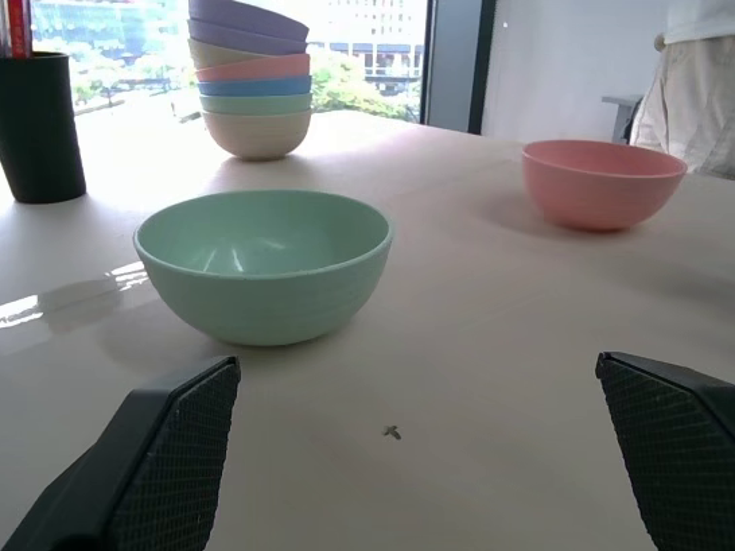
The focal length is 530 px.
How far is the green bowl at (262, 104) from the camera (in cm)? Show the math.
True size ≈ 12.1 cm
Endpoints: (202, 106), (310, 104)
Size in pixels = sqrt((310 - 202)^2 + (106 - 104)^2) = 108 px
Depth = focal length * true size / size in pixels = 530 * 12.1 / 108 = 59.4 cm
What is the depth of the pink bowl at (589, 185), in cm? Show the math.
True size ≈ 11.4 cm
Endpoints: (525, 178), (672, 195)
Size in pixels = sqrt((672 - 525)^2 + (195 - 178)^2) = 148 px
Depth = focal length * true size / size in pixels = 530 * 11.4 / 148 = 40.8 cm
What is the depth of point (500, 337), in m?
0.292
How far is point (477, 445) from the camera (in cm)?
21.7
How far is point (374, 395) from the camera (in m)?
0.246
